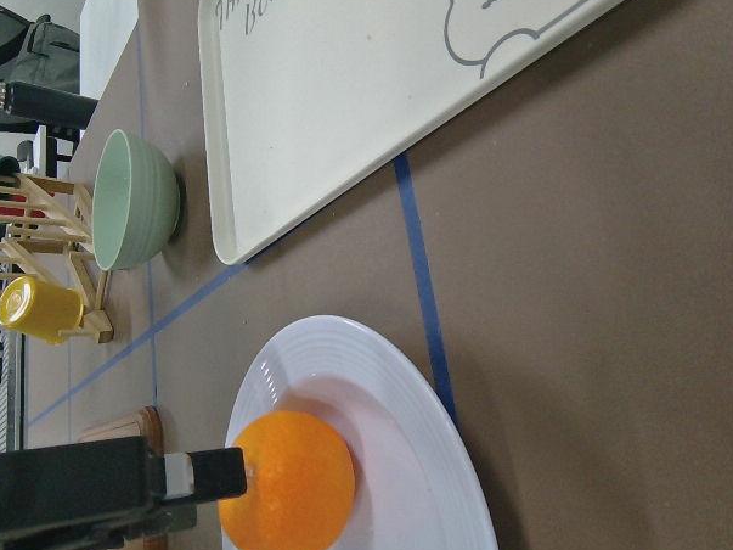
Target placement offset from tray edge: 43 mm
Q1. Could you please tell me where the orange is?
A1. The orange is on the white plate, next to the gripper.

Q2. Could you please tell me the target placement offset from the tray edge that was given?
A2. 43 mm

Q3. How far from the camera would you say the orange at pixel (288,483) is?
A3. Approximately 0.266 m.

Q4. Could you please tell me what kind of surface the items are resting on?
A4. A brown tabletop with blue tape lines

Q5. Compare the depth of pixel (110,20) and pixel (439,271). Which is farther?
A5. Pixel (110,20).

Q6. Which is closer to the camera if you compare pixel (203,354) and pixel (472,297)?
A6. Pixel (472,297).

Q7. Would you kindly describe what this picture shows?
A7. A black gripper is at an orange on a white plate, with a cream tray, a green bowl, a yellow cup and a wooden rack also on a brown table marked with blue tape.

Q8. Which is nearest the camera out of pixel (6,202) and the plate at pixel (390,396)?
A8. The plate at pixel (390,396).

